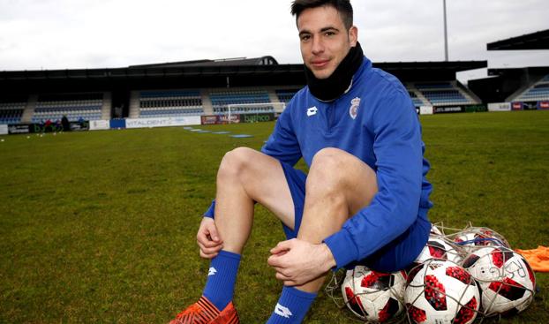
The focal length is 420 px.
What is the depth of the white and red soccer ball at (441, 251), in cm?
246.7
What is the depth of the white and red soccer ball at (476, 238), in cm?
270.9
